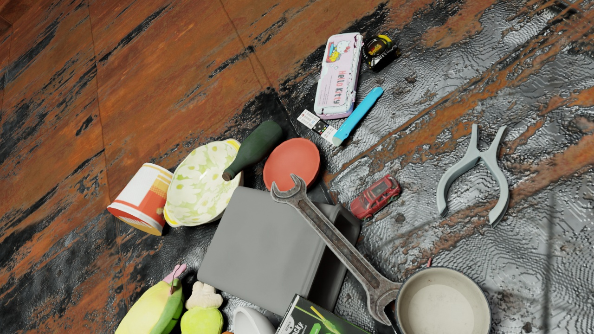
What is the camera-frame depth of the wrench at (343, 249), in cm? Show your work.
Edges: (273, 182), (389, 303)
Physical size parallel to the image plane ≈ 24.3 cm
Apparent size = √((389 - 273)² + (303 - 182)²) = 168 px
Focal length ≈ 430 px
Depth = focal length · physical size / apparent size = 430 · 24.3 / 168 = 62.2 cm
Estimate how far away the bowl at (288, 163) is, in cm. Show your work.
Edges: (264, 165), (320, 164)
Physical size parallel to the image plane ≈ 10.6 cm
Apparent size = √((320 - 264)² + (165 - 164)²) = 56 px
Depth = focal length · physical size / apparent size = 430 · 10.6 / 56 = 81.4 cm
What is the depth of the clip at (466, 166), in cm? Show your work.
Edges: (498, 130), (498, 222)
Physical size parallel to the image plane ≈ 14.3 cm
Apparent size = 222 - 130 = 92 px
Depth = focal length · physical size / apparent size = 430 · 14.3 / 92 = 66.8 cm
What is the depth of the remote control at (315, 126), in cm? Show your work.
Edges: (297, 117), (333, 143)
Physical size parallel to the image plane ≈ 8.7 cm
Apparent size = √((333 - 297)² + (143 - 117)²) = 44 px
Depth = focal length · physical size / apparent size = 430 · 8.7 / 44 = 85.0 cm
